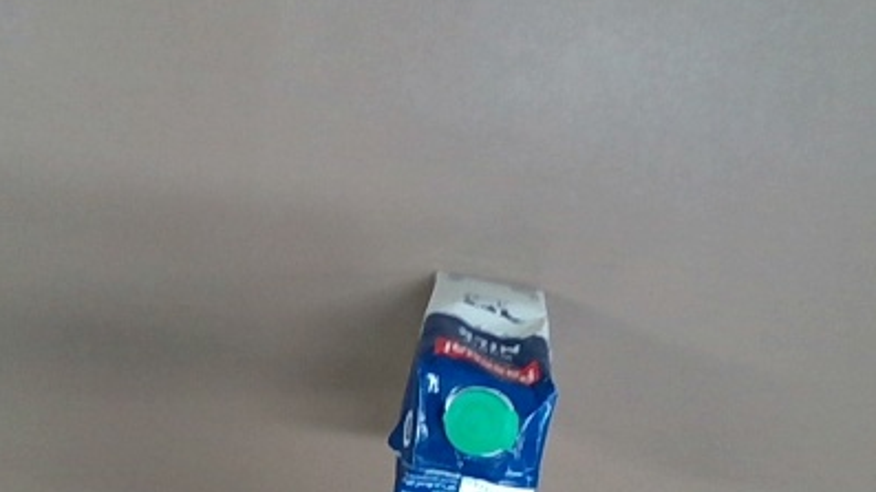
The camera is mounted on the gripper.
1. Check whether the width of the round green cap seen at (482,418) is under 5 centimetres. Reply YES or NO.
YES
